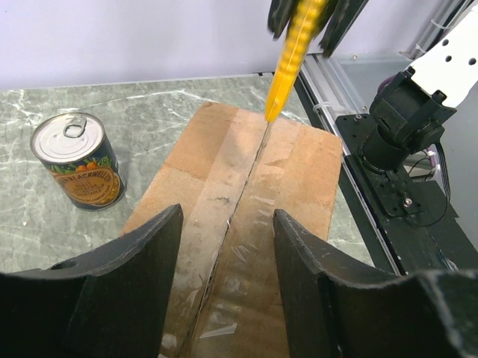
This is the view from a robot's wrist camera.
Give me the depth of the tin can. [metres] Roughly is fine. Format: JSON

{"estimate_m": 0.31}

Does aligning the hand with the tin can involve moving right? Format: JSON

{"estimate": false}

